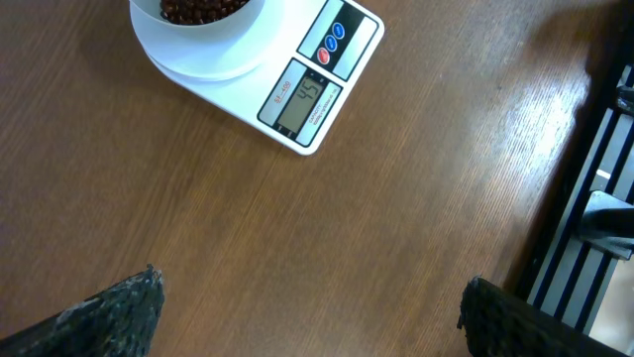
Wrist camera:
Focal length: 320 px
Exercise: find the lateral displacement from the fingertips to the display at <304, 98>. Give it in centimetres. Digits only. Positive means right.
-1.2
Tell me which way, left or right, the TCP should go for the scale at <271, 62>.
left
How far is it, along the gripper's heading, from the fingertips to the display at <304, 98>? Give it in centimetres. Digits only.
23.1
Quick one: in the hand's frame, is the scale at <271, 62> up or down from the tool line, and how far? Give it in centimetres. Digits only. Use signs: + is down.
-3.8
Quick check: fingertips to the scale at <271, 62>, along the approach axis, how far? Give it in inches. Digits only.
9.6
